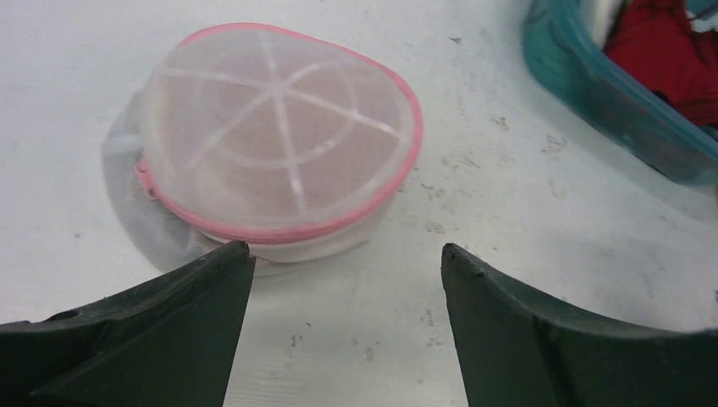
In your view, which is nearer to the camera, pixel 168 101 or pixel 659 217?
pixel 168 101

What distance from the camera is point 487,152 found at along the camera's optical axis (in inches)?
14.21

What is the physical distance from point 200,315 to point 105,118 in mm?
234

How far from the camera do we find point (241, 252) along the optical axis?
13.6 centimetres

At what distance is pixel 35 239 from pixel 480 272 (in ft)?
0.93

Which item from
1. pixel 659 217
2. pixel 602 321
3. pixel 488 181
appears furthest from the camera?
pixel 659 217

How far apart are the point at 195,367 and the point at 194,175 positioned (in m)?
0.11

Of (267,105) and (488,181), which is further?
(488,181)

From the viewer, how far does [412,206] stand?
1.076ft

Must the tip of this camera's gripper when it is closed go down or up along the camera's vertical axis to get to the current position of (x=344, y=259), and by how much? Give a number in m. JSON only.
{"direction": "down", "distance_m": 0.025}

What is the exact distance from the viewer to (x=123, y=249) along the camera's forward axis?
25.5 cm

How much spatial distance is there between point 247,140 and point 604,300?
0.39 m

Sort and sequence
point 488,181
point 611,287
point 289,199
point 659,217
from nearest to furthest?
point 289,199
point 488,181
point 611,287
point 659,217

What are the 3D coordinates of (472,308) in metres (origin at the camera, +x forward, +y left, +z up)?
(0.107, -0.034, -0.029)

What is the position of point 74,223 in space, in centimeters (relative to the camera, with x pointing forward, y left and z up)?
(24.9, 19.4, -1.0)

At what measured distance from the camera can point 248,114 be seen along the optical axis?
192 millimetres

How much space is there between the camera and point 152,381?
0.259 feet

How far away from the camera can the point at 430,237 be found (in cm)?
32.9

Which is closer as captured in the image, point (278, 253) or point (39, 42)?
point (278, 253)

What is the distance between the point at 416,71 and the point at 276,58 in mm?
181

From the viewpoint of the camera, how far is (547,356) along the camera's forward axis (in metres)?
0.07

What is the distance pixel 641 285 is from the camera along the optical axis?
1.307 feet

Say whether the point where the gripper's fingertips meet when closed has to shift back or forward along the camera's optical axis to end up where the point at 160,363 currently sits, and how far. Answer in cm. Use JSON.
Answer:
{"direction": "back", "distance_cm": 6.8}

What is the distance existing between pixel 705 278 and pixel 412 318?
38.5cm

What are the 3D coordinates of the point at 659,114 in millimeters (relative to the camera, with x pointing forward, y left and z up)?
(326, -272, 84)

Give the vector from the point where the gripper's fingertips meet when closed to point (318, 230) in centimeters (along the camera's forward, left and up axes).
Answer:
(3.1, 1.4, 0.6)

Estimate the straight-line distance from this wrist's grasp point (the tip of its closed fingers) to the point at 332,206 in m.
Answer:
0.04
